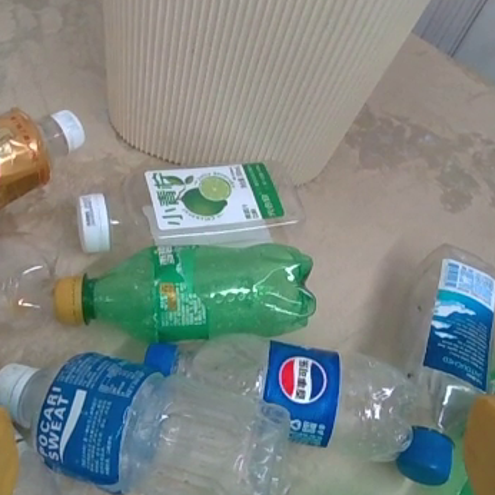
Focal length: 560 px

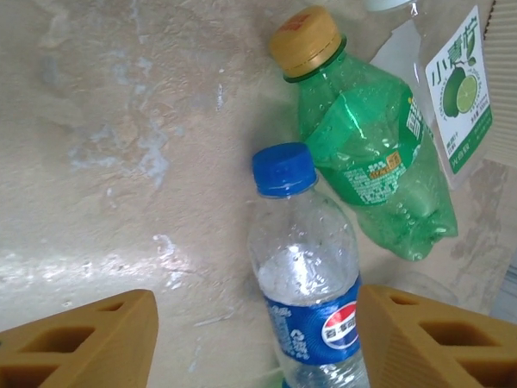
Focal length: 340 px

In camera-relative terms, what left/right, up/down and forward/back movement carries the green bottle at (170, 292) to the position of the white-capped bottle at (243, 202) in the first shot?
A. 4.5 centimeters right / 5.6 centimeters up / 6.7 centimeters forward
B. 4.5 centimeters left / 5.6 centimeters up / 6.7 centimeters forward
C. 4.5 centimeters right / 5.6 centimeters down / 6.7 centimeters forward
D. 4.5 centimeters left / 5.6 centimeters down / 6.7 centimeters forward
A.
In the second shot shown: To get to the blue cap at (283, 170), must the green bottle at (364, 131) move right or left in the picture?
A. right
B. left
B.
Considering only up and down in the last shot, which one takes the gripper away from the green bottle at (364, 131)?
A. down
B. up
A.
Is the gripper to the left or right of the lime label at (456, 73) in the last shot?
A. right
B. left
B.
